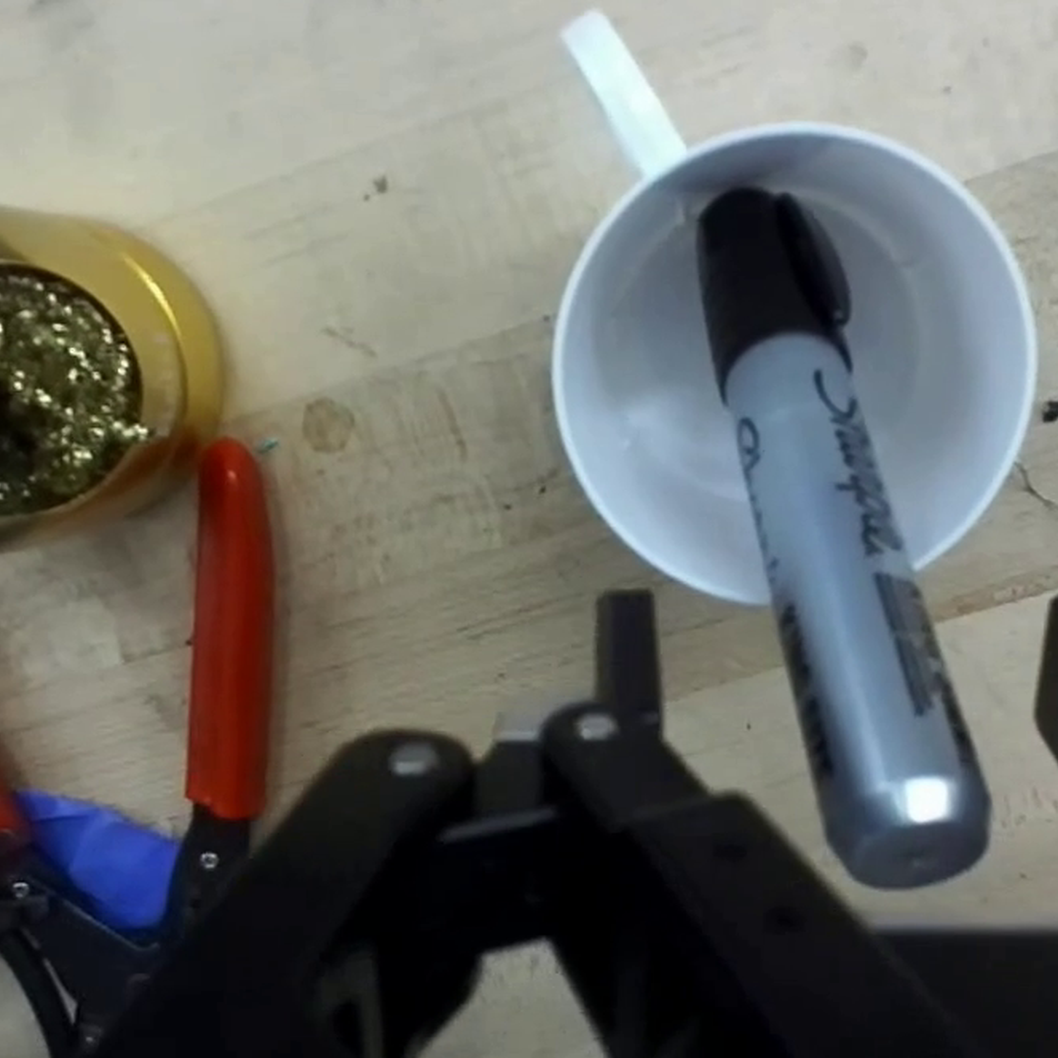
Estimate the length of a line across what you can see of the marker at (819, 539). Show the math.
Real size ≈ 2.0 cm
Edges: (760, 557), (893, 519)
Size in pixels = √((893 − 760)² + (557 − 519)²) = 138 px
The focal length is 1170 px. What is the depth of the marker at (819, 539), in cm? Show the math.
Distance from the camera = focal length × real size ÷ size in pixels = 1170 × 2.0 ÷ 138 = 17.0 cm
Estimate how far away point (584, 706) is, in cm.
12.7
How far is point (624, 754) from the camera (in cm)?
11.9
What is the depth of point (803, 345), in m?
0.191
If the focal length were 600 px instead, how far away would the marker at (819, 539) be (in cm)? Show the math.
Distance from the camera = focal length × real size ÷ size in pixels = 600 × 2.0 ÷ 138 = 8.7 cm
